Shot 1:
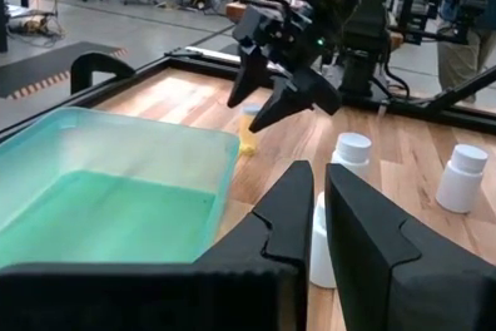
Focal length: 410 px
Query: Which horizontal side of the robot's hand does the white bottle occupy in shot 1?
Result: right
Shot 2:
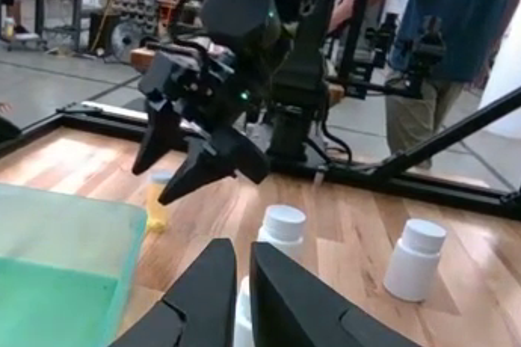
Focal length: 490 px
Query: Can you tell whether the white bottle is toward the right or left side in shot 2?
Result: right
